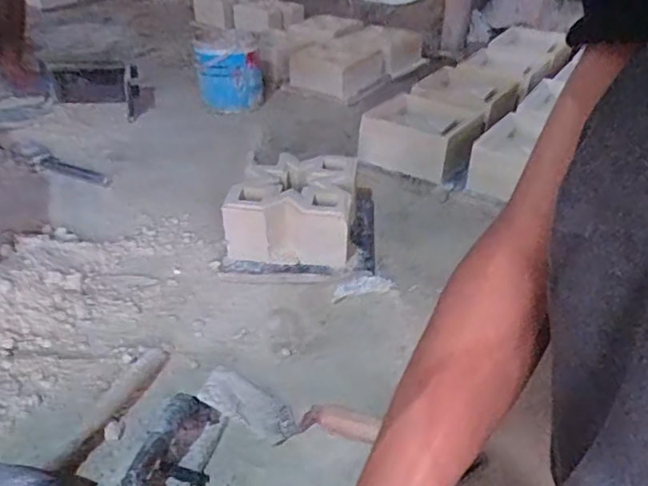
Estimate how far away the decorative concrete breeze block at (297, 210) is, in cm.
96.5
